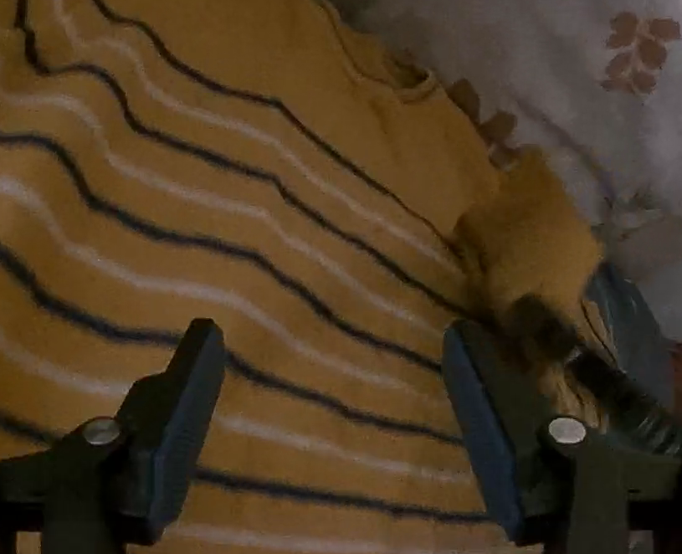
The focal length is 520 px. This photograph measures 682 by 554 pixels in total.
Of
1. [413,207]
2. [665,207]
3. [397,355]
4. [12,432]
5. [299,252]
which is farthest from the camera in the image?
[665,207]

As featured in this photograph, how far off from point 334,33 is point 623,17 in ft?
0.66

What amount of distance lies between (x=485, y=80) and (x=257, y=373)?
0.971 feet

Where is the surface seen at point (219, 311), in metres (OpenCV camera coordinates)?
(-0.042, 0.013, 0.175)

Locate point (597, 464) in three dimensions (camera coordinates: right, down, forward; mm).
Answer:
(40, 31, 71)

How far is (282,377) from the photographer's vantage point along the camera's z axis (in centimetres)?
19.1

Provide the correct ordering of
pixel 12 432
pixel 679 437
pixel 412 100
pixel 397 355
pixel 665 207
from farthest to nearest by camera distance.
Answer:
1. pixel 665 207
2. pixel 412 100
3. pixel 397 355
4. pixel 679 437
5. pixel 12 432

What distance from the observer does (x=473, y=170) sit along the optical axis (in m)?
0.36

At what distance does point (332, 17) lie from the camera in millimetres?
303

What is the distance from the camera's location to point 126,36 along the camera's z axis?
7.08 inches

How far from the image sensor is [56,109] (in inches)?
5.67

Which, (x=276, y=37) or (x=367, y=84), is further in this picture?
(x=367, y=84)

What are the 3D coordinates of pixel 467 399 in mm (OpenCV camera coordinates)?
(25, 25, 101)

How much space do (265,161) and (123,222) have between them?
70mm

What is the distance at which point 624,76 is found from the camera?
32.3cm

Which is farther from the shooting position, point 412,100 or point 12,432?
point 412,100

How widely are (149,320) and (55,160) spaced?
0.06 meters

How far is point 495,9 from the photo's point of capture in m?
0.31

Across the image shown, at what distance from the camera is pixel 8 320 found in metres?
0.12

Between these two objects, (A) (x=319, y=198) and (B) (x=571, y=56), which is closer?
(A) (x=319, y=198)

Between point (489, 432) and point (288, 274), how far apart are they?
12.9 cm

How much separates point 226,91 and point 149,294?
10.1cm

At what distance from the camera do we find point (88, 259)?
0.508ft
